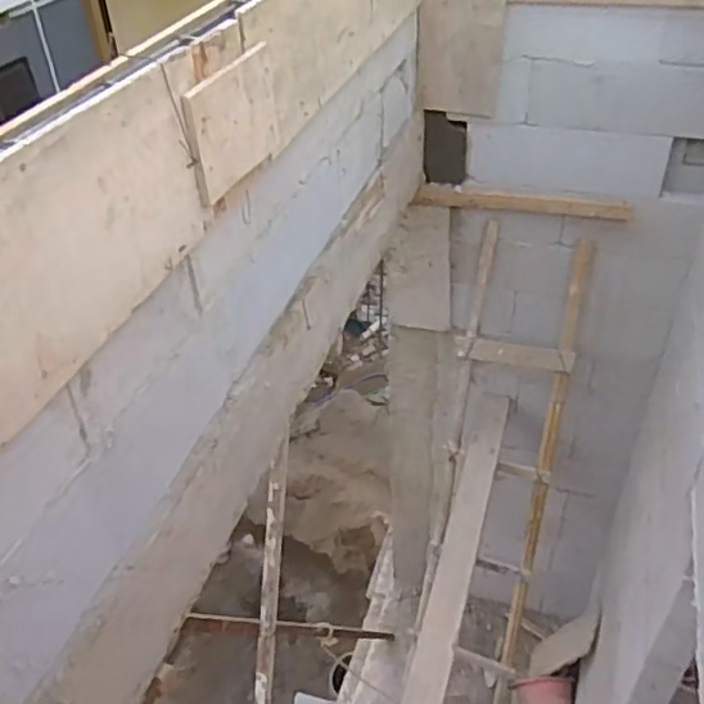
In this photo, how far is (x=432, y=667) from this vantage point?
1986 millimetres

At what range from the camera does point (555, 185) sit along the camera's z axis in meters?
2.12

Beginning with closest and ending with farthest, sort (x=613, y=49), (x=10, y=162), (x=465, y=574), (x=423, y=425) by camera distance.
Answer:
(x=10, y=162) < (x=613, y=49) < (x=465, y=574) < (x=423, y=425)

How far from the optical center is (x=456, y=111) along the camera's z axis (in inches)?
81.55

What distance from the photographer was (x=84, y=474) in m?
0.86

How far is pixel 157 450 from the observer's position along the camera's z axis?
3.274 feet

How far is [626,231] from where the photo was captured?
216.5 cm

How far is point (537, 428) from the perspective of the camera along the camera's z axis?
2578 mm

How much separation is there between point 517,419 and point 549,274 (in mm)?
585

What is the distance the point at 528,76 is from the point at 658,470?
113.2 cm

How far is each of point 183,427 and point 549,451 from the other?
1727mm

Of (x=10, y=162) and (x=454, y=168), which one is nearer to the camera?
(x=10, y=162)

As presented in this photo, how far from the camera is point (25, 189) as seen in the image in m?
0.67

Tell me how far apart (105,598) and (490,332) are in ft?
5.75

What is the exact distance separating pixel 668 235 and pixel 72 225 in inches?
73.51

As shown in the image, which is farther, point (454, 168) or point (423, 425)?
point (423, 425)

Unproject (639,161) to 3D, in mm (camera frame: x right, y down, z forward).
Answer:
(814, -541, 2041)

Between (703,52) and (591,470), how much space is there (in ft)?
4.96

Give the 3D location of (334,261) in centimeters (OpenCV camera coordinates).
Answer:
(-3.8, -19.8, 157.6)

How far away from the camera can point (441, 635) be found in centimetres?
203.3

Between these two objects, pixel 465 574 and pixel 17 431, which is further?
pixel 465 574

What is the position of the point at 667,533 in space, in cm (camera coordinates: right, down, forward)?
(76.4, 44.0, 174.3)

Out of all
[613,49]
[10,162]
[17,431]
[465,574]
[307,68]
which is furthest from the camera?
[465,574]
